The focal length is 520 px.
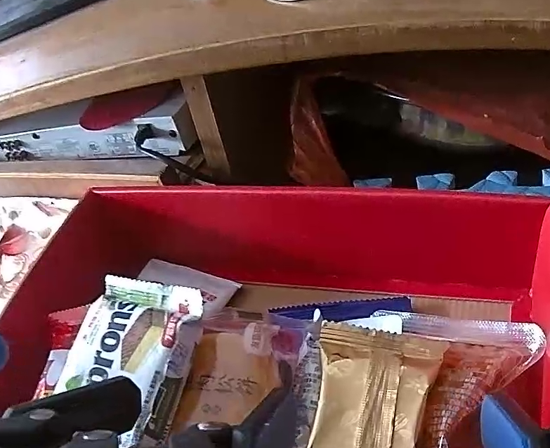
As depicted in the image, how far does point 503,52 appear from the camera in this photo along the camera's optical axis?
1.162ft

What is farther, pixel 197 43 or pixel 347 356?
pixel 197 43

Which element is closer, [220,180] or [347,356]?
[347,356]

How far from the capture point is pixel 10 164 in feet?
1.475

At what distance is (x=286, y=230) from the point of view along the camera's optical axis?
0.955 feet

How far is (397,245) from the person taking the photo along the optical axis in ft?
0.886

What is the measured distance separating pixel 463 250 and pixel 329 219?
0.072 meters

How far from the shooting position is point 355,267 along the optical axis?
0.951 feet

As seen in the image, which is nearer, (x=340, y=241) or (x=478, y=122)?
(x=340, y=241)

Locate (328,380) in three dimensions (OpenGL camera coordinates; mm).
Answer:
(20, -61, -200)

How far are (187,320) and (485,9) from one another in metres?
0.221

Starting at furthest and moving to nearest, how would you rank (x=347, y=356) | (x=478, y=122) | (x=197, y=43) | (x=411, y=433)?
1. (x=478, y=122)
2. (x=197, y=43)
3. (x=347, y=356)
4. (x=411, y=433)

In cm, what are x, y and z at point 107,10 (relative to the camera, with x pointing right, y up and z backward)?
(-16.8, 20.3, -45.8)

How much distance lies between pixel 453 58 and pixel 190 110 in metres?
0.202

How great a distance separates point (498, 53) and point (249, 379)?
0.985 feet

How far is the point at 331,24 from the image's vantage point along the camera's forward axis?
0.279 m

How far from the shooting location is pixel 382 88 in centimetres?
37.5

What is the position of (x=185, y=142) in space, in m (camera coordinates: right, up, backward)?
(-0.070, 0.063, -0.402)

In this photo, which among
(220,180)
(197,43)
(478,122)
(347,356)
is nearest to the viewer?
(347,356)

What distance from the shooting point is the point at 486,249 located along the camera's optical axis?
0.252 m

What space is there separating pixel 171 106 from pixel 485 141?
241 millimetres

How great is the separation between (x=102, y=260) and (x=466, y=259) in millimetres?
229

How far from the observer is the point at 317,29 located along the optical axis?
0.278 meters
